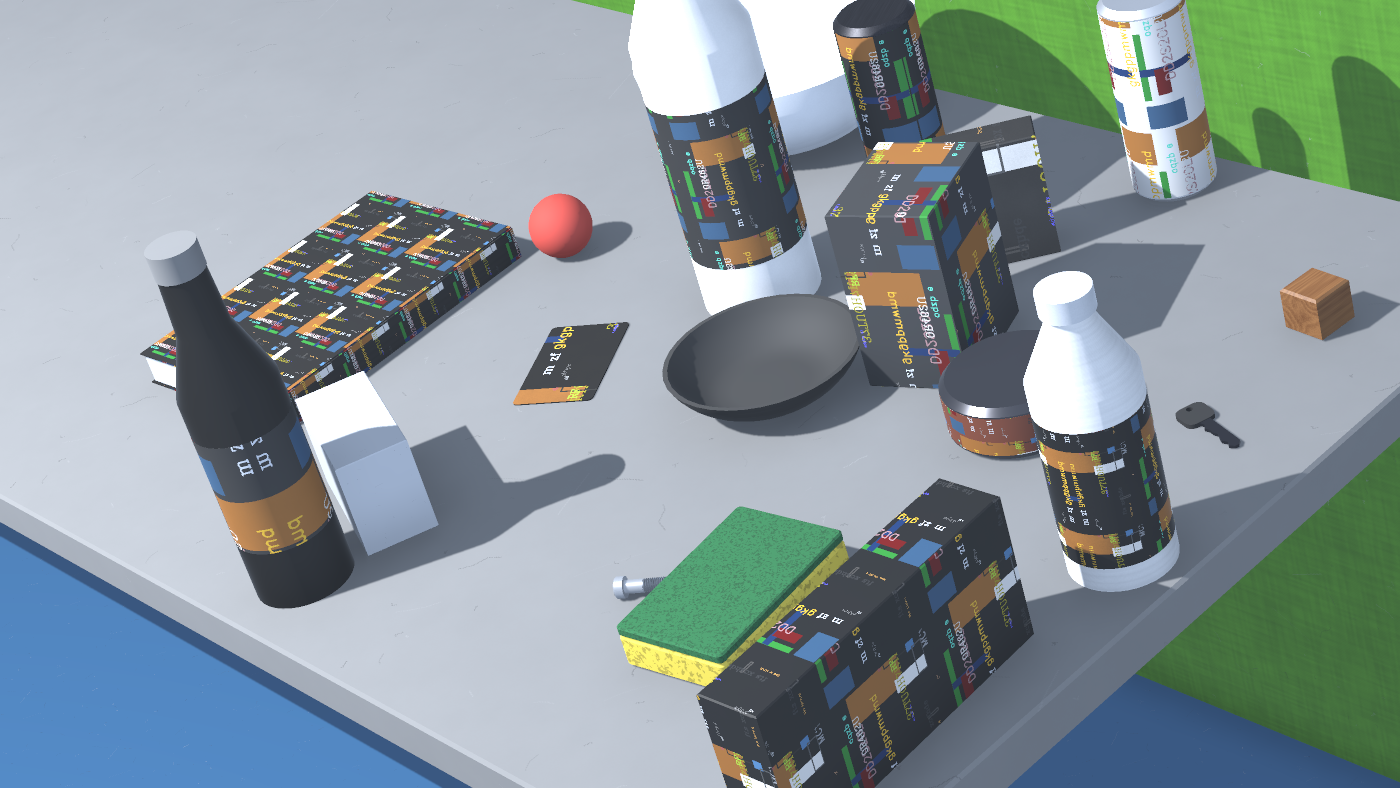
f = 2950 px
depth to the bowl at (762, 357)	1.80 metres
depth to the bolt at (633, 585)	1.63 metres
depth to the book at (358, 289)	1.96 metres
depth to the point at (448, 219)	2.01 metres
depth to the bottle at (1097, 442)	1.48 metres
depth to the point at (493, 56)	2.27 metres
